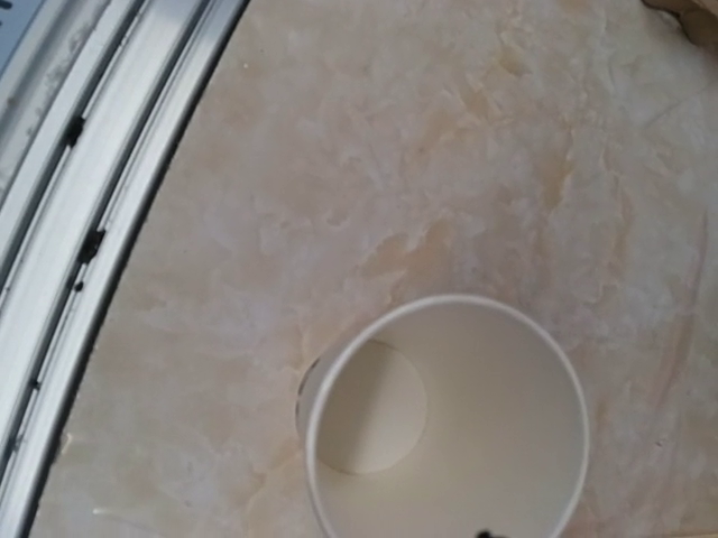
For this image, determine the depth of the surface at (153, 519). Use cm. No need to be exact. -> The depth is 23 cm.
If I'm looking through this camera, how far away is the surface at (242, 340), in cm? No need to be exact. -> The camera is 25 cm from the surface at (242, 340).
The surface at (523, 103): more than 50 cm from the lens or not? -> No.
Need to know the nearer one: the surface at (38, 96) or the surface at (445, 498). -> the surface at (445, 498)
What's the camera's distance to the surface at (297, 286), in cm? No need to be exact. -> Roughly 26 cm.
